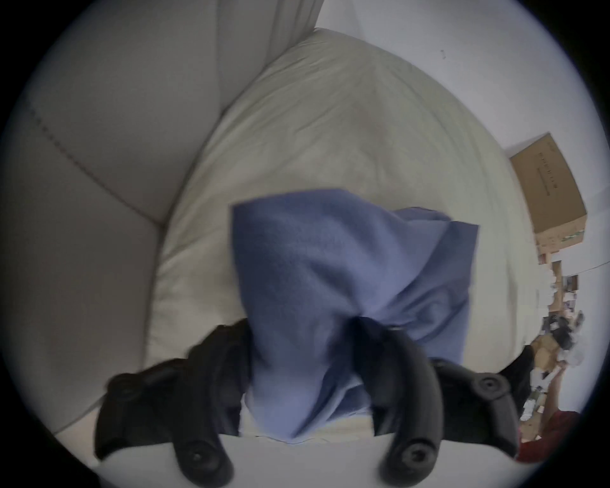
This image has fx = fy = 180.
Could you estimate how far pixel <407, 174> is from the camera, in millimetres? The depth is 205 mm.
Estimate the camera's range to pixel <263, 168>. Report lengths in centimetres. 16 cm from the camera.
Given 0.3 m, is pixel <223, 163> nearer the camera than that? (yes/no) yes
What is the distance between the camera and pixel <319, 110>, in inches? The camera is 8 in from pixel <319, 110>.
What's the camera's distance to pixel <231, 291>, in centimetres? The depth is 14 cm.
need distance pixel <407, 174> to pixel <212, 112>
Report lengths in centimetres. That's roughly 24 cm.
